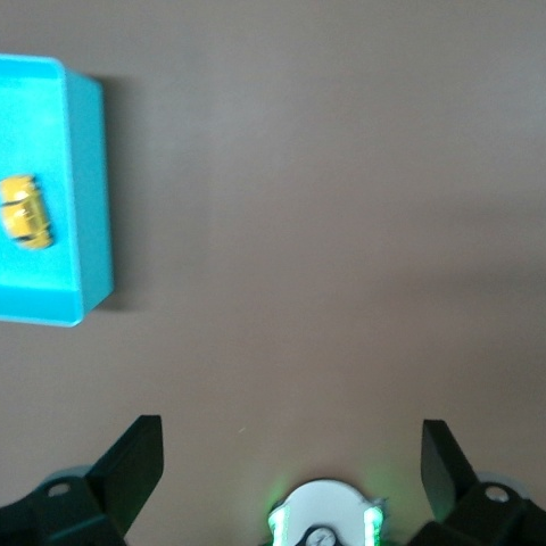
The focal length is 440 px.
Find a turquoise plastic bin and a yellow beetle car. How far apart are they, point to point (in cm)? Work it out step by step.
Turquoise plastic bin: pixel (27, 114), depth ~ 60.0 cm
Yellow beetle car: pixel (23, 213), depth ~ 60.1 cm
Offset across the image ~ 13.6 cm
Depth offset = 60.1 - 60.0 = 0.1 cm
Total distance = sqrt(offset across the image**2 + depth offset**2) = sqrt(13.6**2 + 0.1**2) = 13.6 cm
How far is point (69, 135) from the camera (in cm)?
51.6
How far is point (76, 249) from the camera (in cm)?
55.1
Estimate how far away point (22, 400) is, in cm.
72.4
